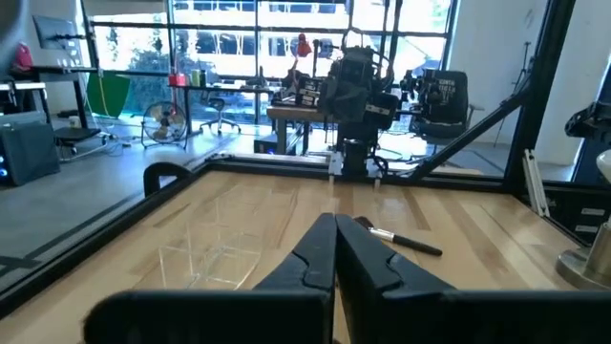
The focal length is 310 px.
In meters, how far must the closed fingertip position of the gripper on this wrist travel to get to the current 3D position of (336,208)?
0.489

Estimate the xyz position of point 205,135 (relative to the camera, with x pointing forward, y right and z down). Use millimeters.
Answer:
(4503, -1484, -580)

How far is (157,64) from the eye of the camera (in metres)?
4.249

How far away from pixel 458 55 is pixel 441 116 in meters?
1.455

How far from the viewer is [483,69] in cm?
379.8

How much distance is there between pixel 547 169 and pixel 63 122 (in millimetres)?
5771

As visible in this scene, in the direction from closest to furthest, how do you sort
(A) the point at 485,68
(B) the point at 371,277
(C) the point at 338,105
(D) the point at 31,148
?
(B) the point at 371,277
(C) the point at 338,105
(D) the point at 31,148
(A) the point at 485,68

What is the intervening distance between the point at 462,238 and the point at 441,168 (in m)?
0.323

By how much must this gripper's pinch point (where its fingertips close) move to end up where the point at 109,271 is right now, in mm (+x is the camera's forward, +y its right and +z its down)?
(280, -262, 104)

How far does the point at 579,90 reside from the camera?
335.0 cm

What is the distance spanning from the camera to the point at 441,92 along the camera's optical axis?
268.8 centimetres

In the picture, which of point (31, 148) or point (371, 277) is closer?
point (371, 277)

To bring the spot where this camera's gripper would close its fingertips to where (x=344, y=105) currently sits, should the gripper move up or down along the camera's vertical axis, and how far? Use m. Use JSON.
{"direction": "up", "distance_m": 0.141}

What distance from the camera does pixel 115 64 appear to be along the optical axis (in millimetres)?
4250

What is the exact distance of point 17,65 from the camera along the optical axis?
10.247ft

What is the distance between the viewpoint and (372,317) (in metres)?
0.064

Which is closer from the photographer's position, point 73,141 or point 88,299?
point 88,299

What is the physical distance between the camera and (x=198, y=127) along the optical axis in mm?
4559

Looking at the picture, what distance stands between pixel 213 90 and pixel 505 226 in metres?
4.055

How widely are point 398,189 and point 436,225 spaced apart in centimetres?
16.9

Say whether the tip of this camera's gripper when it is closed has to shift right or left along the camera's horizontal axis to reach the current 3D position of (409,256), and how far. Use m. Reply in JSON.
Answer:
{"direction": "right", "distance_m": 0.137}

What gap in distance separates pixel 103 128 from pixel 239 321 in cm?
508.1

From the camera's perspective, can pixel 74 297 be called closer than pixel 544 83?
Yes

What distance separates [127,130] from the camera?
428.4 cm

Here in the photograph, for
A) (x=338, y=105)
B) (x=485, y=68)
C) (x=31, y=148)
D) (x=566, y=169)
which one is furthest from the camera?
(x=485, y=68)

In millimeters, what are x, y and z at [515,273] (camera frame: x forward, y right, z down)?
(418, 284, 135)

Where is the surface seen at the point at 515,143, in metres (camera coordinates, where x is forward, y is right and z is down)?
(0.674, 0.456, -0.069)
